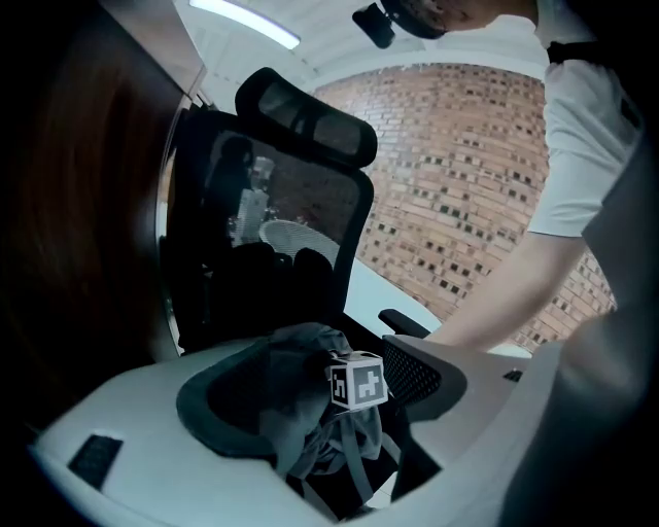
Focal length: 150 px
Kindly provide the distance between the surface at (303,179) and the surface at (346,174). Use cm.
They're about 13.7 centimeters apart.
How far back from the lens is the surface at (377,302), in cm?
75.6 centimeters, roughly.
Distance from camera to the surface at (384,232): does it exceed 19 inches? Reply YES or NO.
YES
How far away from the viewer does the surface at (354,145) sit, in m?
It's roughly 0.357 meters from the lens.
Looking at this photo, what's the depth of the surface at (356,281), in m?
0.905 meters.
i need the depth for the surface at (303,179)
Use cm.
37.3 centimeters, roughly.
